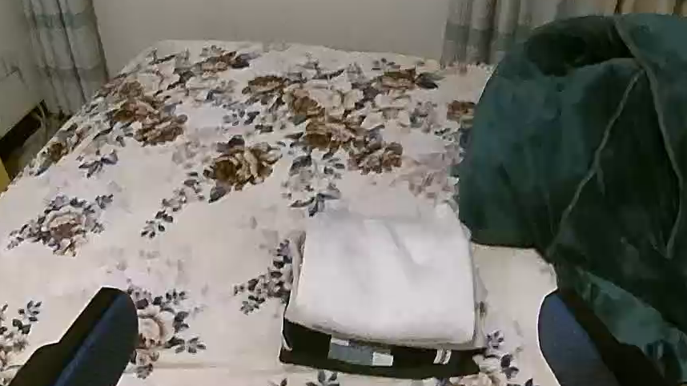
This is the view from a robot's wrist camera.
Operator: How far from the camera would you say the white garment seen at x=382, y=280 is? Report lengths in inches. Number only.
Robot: 25.8
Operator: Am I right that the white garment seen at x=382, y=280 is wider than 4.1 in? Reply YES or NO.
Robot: YES
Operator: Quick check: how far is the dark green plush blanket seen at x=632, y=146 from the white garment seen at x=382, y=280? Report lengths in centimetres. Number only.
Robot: 53.5
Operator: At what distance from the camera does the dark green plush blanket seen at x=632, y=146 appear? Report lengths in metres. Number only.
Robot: 0.793
